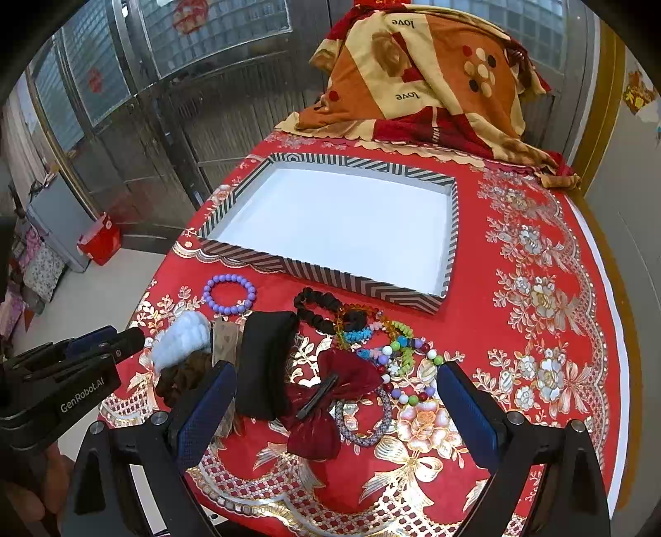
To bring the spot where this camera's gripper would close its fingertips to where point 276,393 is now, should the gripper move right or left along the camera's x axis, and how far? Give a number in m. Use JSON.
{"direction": "left", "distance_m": 0.051}

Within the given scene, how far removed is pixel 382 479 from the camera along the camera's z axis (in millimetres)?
182

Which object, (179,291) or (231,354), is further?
(179,291)

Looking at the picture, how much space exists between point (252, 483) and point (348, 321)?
0.194 m

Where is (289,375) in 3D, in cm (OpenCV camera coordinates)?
(-4.4, 8.2, 24.4)

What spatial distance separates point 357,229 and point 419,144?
0.307 meters

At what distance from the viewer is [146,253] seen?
5.164 ft

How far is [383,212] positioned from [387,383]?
0.237 meters

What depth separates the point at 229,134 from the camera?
851mm

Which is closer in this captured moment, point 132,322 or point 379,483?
point 379,483

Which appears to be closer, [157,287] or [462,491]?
[462,491]

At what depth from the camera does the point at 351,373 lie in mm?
218

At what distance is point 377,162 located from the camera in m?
0.366

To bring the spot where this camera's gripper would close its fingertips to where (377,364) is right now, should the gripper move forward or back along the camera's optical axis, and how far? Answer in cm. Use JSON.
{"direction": "forward", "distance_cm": 10.0}

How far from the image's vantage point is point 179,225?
1.436 m

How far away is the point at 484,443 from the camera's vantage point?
2.50 inches

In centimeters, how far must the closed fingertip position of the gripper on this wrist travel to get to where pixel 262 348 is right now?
11.9

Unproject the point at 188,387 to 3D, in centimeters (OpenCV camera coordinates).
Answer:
(-14.6, 9.5, 21.6)

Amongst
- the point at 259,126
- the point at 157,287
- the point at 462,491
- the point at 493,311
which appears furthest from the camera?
the point at 259,126

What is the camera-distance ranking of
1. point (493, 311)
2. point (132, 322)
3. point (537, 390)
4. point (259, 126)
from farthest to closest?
point (259, 126) > point (132, 322) > point (493, 311) > point (537, 390)

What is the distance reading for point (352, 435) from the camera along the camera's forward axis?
203mm

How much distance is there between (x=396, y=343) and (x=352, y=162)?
306 mm

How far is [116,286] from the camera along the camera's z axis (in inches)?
56.84

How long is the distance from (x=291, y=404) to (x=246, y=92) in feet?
3.243

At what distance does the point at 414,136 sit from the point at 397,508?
2.037ft

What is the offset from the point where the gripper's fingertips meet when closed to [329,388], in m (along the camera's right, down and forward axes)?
(-0.005, 0.047, 0.084)

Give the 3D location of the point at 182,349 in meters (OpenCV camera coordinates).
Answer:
(-0.158, 0.059, 0.229)
